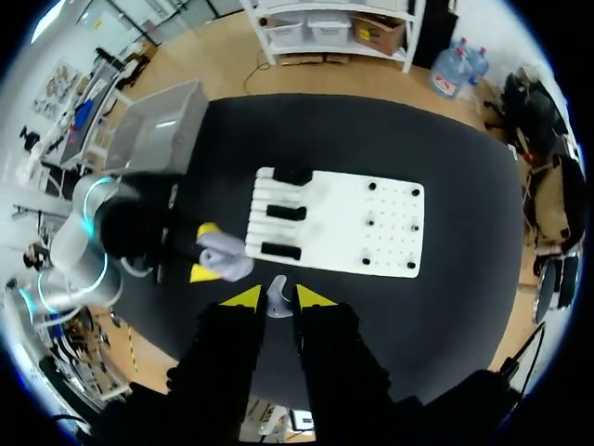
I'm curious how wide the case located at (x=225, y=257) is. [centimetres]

Probably around 5.9 centimetres.

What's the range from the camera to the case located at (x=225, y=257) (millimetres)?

Roughly 175 millimetres.

